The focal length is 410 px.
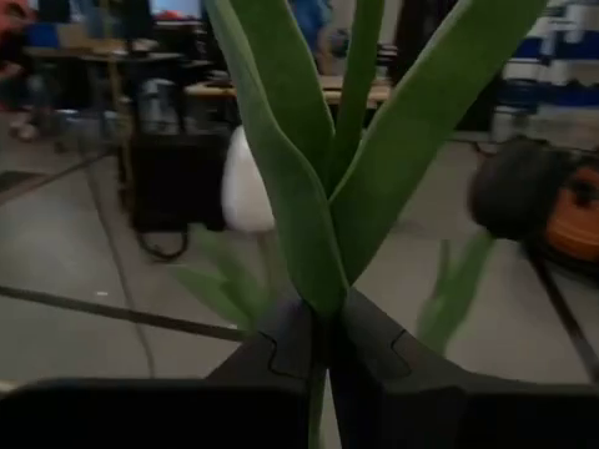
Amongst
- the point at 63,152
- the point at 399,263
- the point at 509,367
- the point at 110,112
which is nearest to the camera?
the point at 509,367

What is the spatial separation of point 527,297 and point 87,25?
3.54m

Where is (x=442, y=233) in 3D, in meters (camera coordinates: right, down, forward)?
(0.906, 0.060, 2.631)

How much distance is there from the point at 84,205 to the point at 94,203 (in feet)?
0.23

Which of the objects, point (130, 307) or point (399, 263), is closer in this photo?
point (130, 307)

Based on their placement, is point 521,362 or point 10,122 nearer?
point 521,362

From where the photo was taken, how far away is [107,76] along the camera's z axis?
333.5 centimetres

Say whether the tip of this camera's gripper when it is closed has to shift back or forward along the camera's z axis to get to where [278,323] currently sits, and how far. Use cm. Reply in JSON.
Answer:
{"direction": "back", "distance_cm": 3.1}

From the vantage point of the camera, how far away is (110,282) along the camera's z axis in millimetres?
2085

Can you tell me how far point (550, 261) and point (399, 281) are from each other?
3.003 ft

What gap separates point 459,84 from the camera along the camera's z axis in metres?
0.09

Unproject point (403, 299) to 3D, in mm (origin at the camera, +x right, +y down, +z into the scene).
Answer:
(504, 367, 1997)

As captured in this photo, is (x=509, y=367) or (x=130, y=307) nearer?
(x=509, y=367)

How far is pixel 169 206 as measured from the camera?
96.98 inches

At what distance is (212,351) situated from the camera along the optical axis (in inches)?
65.83

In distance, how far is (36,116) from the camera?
4.18 meters

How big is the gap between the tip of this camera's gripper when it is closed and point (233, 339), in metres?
1.72

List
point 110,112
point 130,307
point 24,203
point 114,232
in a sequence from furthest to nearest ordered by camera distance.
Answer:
point 110,112 > point 24,203 > point 114,232 > point 130,307

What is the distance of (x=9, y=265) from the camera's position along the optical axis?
2205mm

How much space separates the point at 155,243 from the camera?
2420 millimetres

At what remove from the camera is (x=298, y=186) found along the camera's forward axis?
0.287ft

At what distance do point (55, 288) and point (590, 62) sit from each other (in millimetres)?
5224

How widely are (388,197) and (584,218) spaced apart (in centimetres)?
252.0

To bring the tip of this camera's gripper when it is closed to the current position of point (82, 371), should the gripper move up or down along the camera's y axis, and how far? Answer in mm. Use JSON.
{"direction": "down", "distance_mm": 555}

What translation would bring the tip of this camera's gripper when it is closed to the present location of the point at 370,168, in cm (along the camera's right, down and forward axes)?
(1.0, -3.1, -1.9)

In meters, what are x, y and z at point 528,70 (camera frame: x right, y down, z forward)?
(2.480, -1.673, 4.507)

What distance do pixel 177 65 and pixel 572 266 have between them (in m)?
2.90
